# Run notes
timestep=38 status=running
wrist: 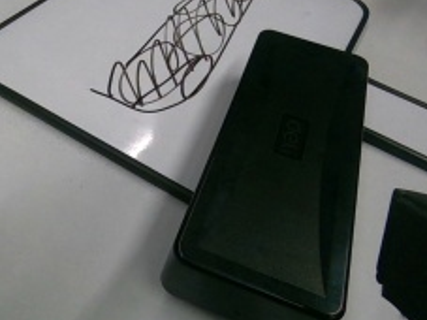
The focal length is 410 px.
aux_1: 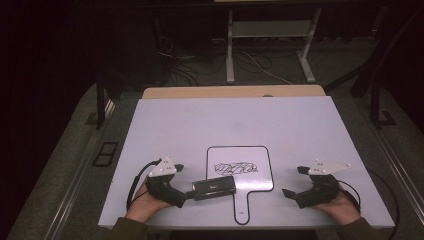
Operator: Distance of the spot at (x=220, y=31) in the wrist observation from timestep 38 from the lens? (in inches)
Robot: 9.3 in
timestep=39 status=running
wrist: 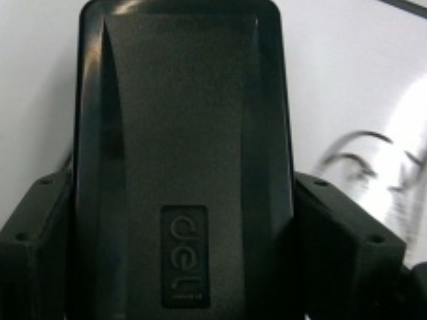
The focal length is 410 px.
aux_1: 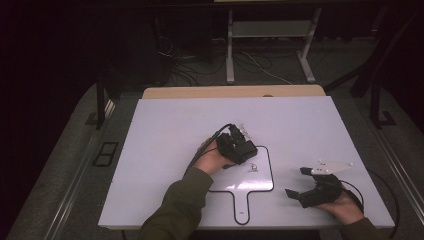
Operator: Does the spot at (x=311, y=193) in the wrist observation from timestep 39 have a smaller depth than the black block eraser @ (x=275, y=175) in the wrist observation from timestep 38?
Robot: yes
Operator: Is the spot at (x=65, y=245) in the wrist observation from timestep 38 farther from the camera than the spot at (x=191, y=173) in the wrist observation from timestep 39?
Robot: yes
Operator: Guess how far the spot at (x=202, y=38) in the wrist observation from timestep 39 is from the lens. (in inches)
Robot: 3.5 in
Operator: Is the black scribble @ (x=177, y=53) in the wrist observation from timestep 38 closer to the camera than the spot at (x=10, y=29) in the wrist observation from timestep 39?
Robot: no
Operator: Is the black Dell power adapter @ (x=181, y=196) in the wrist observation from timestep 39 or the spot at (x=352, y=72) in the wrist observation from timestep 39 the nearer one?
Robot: the black Dell power adapter @ (x=181, y=196) in the wrist observation from timestep 39
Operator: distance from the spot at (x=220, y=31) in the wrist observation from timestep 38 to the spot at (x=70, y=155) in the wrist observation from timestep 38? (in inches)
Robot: 4.7 in
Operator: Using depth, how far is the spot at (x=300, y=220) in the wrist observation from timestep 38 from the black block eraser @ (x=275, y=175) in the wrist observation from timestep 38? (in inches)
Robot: 0.7 in
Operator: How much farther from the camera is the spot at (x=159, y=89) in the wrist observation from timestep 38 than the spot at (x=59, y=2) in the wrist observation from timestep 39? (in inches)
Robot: 2.4 in
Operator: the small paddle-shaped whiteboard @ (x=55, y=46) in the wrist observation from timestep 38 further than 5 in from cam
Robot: yes
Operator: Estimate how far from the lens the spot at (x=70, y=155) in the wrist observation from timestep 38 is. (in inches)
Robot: 6.3 in
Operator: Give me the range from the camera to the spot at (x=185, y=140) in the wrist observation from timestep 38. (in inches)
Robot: 7.0 in
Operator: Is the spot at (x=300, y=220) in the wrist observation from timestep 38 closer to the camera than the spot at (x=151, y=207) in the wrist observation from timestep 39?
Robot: no
